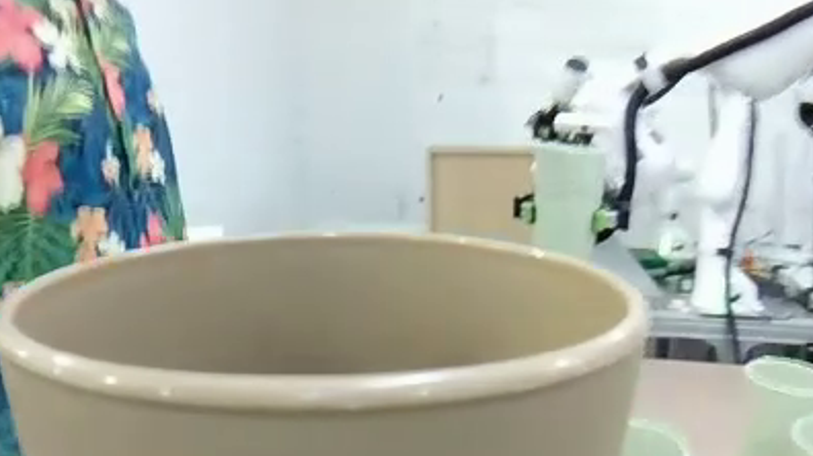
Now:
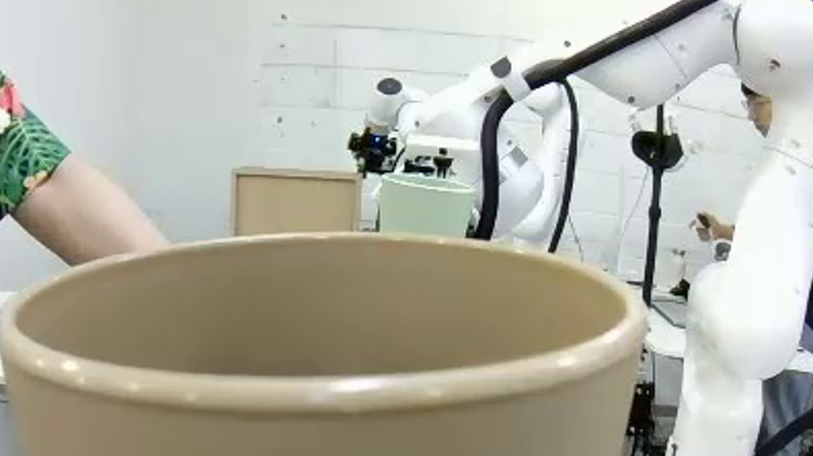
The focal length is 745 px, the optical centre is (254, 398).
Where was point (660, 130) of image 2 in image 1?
out of view
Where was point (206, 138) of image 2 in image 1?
[369, 118]
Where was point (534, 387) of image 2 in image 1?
on the gripper
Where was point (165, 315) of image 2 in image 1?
moved
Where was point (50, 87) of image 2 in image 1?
[227, 74]
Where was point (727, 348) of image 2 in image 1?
out of view
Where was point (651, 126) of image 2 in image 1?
out of view
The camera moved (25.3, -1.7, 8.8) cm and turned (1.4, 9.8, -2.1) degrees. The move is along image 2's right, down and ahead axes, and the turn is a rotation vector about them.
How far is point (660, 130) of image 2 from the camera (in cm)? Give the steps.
Match in image 1: out of view, so can't triangulate
Depth by eye ≈ 182.4 cm
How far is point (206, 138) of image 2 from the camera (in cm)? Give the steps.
Match in image 1: (369, 118)
Lens distortion: too large to triangulate
Depth by eye ≈ 351.2 cm
